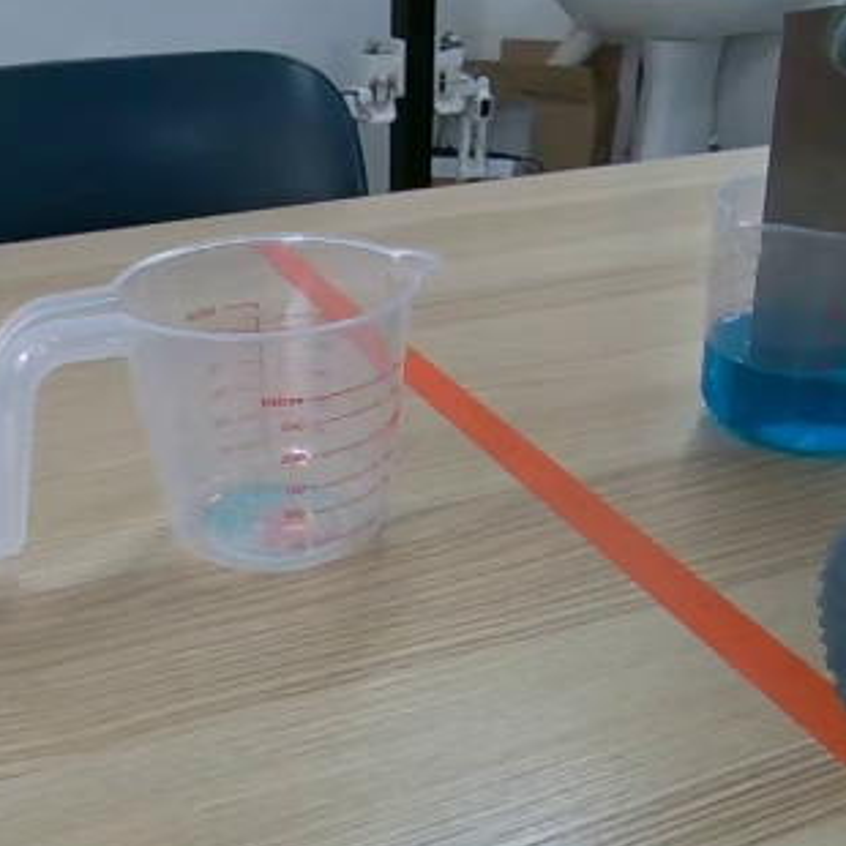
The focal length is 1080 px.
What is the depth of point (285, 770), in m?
0.27
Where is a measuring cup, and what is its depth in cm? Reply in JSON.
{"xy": [266, 345], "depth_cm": 28.8}
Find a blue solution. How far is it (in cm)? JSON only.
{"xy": [811, 413], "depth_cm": 38.5}
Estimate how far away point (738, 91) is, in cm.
244.0
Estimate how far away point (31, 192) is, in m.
0.78
